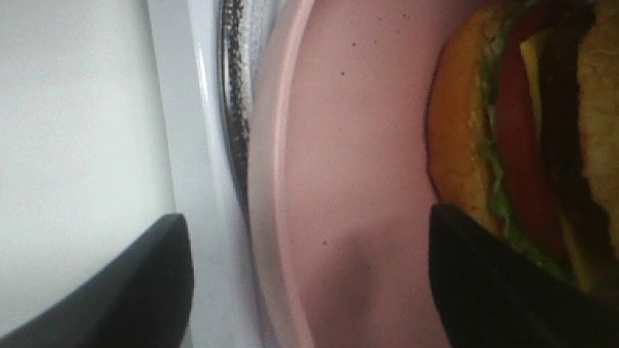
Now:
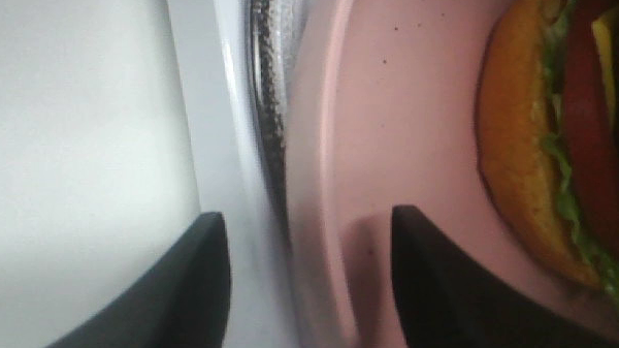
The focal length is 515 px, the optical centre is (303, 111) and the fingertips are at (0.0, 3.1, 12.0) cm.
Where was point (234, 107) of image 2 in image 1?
[206, 112]
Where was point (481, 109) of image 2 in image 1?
[430, 118]
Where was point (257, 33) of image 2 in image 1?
[227, 47]
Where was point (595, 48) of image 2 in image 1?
[523, 65]
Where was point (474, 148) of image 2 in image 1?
[424, 152]
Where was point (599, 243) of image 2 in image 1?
[528, 238]
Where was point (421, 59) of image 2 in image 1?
[377, 72]
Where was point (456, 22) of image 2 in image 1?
[410, 38]
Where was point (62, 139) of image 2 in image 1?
[48, 140]
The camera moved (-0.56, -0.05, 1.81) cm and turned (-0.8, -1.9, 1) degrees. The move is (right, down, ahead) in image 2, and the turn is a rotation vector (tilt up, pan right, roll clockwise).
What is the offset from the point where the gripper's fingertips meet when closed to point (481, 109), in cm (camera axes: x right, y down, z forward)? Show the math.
In image 1: (430, 118)
Lens distortion: small
Corrected for the turn = (430, 118) rotated by (0.8, 1.9, -1) degrees = (448, 108)
Disparity in x = 448 - 481 = -33 px
Pixels from centre = 448 - 303 = 145 px
Depth = (focal length · move right - pixels from centre · move ahead) / disparity = (515 · (-0.56) - 145 · 1.81) / (-33) = (-288.4 - 262.45) / (-33) = -550.85 / (-33) = 16.7 cm
Right of the camera = (x - centre x) · depth / focal length = (481 - 303) · 16.7 / 515 = 5.8 cm
Down from the camera = (y - centre y) · depth / focal length = (109 - 111) · 16.7 / 515 = -0.1 cm
Offset = (right, down, depth) - fingertips = (5.8, -0.1, 16.7) - (0.0, 3.1, 12.0) = (5.8, -3.2, 4.7) cm
Would closing now pinch that exact spot? no
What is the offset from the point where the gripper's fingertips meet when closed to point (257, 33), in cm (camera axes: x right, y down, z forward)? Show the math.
In image 1: (227, 47)
Lens distortion: small
Corrected for the turn = (227, 47) rotated by (0.8, 1.9, -1) degrees = (243, 41)
Disparity in x = 243 - 257 = -14 px
Pixels from centre = 243 - 303 = -60 px
Depth = (focal length · move right - pixels from centre · move ahead) / disparity = (515 · (-0.56) - (-60) · 1.81) / (-14) = (-288.4 - (-108.6)) / (-14) = -179.8 / (-14) = 12.8 cm
Right of the camera = (x - centre x) · depth / focal length = (257 - 303) · 12.8 / 515 = -1.1 cm
Down from the camera = (y - centre y) · depth / focal length = (33 - 111) · 12.8 / 515 = -1.9 cm
Offset = (right, down, depth) - fingertips = (-1.1, -1.9, 12.8) - (0.0, 3.1, 12.0) = (-1.1, -5.0, 0.8) cm
Would closing now pinch that exact spot? no
